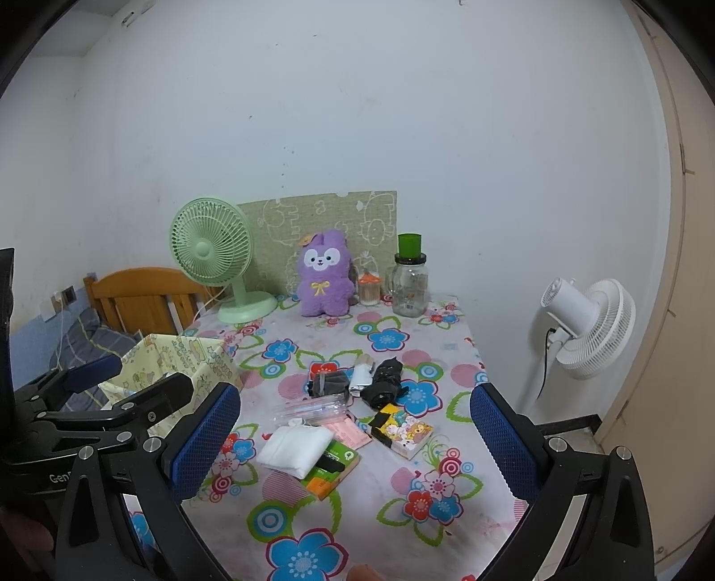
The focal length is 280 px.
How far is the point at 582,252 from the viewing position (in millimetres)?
615

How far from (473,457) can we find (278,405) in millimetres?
290

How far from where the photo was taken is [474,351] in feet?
1.61

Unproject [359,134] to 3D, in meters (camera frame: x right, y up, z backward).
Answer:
(0.010, 0.430, -0.595)

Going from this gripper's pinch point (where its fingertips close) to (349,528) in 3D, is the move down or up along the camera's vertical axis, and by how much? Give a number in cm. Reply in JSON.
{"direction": "down", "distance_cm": 19.3}

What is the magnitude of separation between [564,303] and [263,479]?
2.295ft

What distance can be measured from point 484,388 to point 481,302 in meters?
0.71

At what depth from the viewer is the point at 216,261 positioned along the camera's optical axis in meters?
0.55

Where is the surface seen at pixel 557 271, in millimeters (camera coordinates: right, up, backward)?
(605, 102, -657)

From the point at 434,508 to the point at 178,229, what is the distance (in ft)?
2.25

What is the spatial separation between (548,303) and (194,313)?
110.0 centimetres

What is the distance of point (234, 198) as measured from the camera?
70.3 centimetres

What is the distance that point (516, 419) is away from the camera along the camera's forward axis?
0.255 feet

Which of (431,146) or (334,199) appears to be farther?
(334,199)

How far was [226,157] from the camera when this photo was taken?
0.65m

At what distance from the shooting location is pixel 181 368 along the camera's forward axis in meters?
0.42

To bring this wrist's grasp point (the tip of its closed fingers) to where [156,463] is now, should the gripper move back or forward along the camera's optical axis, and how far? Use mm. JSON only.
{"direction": "back", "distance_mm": 74}

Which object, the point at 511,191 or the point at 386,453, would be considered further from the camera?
the point at 511,191

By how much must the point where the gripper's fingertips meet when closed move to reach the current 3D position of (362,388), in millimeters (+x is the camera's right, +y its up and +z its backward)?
(10, -86, -270)

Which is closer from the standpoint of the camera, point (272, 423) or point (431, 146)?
point (272, 423)

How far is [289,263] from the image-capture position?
2.522 feet

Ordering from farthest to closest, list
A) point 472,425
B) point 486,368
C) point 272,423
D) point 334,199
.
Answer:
point 486,368, point 334,199, point 272,423, point 472,425

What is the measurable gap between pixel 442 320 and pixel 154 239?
38.77 inches

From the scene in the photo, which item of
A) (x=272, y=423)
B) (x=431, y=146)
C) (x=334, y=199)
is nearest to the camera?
(x=272, y=423)

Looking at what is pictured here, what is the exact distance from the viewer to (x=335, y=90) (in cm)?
54.5

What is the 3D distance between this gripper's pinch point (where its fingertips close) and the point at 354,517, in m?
0.21

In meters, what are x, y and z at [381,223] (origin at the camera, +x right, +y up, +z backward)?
(0.068, 0.214, -0.687)
